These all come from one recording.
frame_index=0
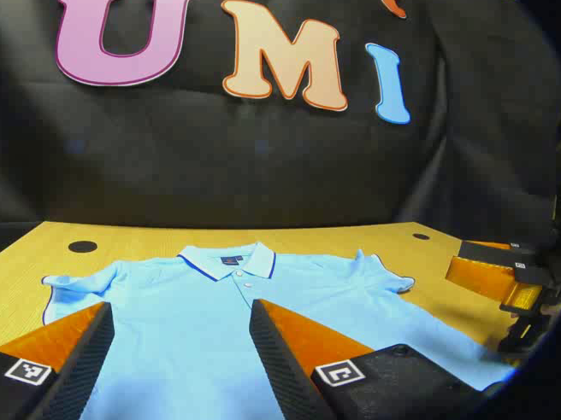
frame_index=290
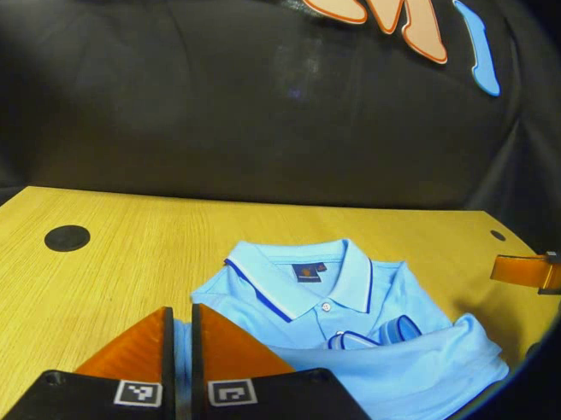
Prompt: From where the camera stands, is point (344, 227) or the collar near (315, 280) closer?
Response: the collar near (315, 280)

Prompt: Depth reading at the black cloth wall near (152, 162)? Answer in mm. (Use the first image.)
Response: 501 mm

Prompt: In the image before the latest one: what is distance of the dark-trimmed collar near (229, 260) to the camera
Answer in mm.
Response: 442 mm

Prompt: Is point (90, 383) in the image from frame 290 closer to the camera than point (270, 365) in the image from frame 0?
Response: yes

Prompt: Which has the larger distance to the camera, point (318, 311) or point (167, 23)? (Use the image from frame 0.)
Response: point (167, 23)

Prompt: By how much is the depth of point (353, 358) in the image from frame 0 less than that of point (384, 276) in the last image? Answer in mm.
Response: 208 mm

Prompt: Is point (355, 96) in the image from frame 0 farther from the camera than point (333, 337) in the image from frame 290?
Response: yes

